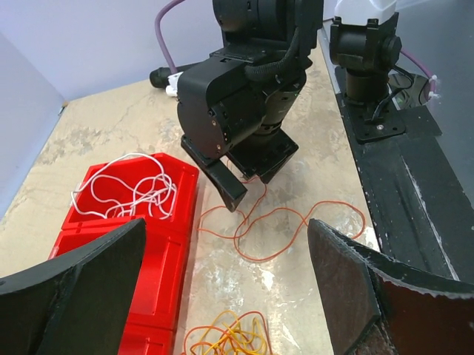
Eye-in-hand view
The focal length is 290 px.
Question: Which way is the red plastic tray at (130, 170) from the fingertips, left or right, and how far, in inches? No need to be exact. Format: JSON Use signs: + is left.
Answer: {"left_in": 7}

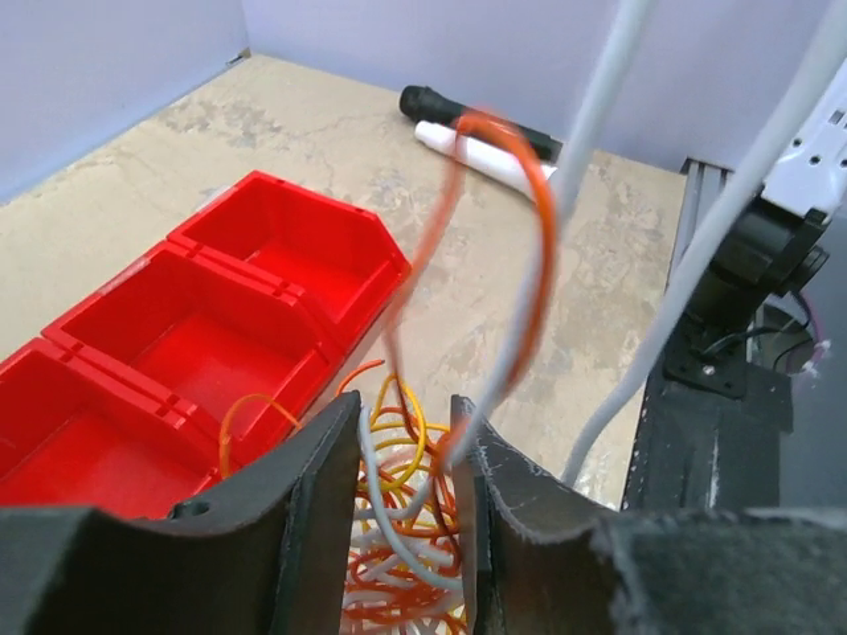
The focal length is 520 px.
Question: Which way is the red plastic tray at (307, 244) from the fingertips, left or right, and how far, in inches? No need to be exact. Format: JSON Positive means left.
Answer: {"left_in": 5}

